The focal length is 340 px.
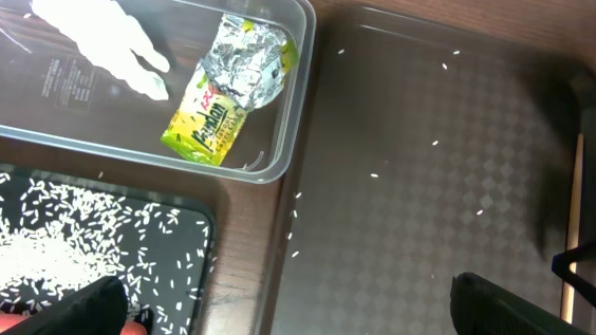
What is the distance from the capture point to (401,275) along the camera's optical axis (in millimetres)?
306

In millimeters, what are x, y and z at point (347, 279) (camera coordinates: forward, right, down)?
(300, 43, 98)

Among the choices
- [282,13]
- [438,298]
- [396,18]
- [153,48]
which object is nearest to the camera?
[282,13]

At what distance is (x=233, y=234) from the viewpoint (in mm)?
296

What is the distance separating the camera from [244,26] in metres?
0.254

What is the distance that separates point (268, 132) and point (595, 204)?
0.318m

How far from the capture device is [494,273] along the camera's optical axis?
31.7 centimetres

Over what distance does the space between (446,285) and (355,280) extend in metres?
0.084

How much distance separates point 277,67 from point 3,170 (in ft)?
0.820

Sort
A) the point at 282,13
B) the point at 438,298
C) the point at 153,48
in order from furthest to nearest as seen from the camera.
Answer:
the point at 438,298, the point at 153,48, the point at 282,13

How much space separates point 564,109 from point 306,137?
0.266 metres

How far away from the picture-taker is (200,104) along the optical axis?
0.931ft

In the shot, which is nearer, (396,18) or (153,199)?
(153,199)

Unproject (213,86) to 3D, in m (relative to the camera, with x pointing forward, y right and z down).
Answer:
(0.276, -0.068, -0.066)

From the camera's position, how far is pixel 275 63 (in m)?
0.229

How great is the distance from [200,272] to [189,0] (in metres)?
0.213

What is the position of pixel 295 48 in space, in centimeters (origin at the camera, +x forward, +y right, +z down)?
(22.8, -0.2, -7.9)

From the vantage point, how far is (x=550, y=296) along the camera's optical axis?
320 mm

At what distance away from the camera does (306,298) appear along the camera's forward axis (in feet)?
0.963

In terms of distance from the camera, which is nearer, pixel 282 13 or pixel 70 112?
pixel 282 13

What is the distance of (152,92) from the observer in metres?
0.291

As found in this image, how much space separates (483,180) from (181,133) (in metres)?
0.282

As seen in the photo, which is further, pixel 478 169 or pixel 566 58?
pixel 566 58
